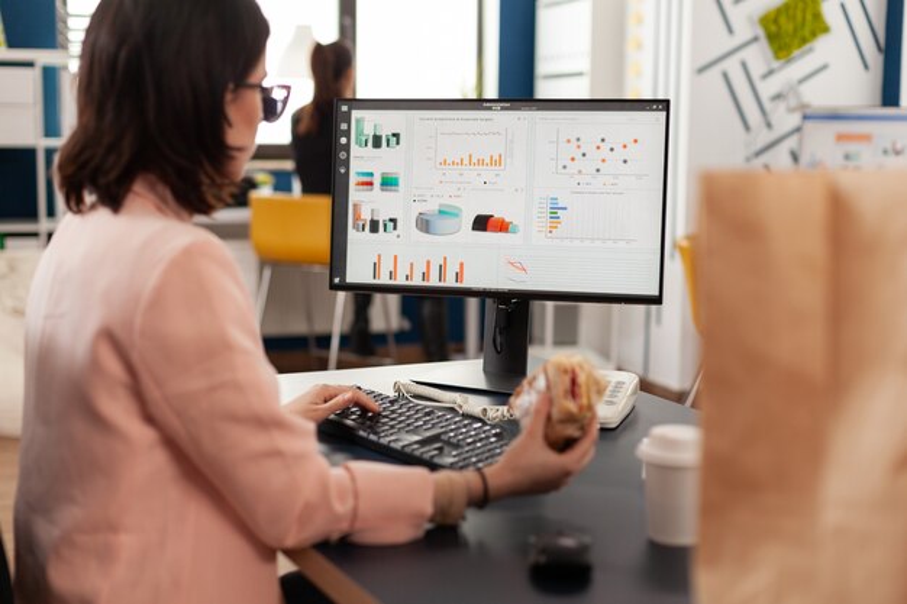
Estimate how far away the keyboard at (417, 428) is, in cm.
150.6
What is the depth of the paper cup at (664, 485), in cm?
118.6
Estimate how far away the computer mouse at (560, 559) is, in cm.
110.5
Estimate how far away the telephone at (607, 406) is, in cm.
175.4
